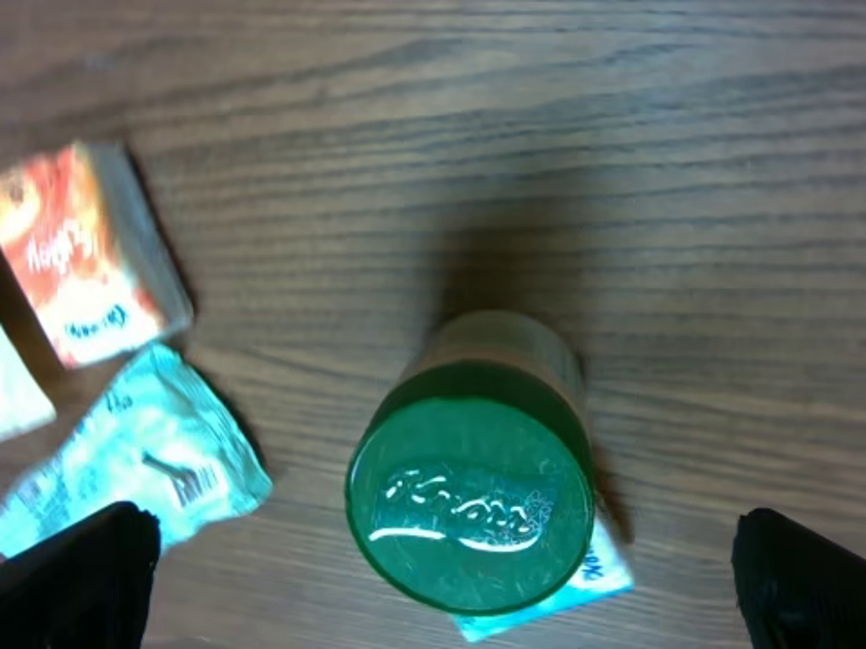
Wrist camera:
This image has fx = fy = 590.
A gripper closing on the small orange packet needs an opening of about 5cm.
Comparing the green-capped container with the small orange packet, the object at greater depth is the small orange packet.
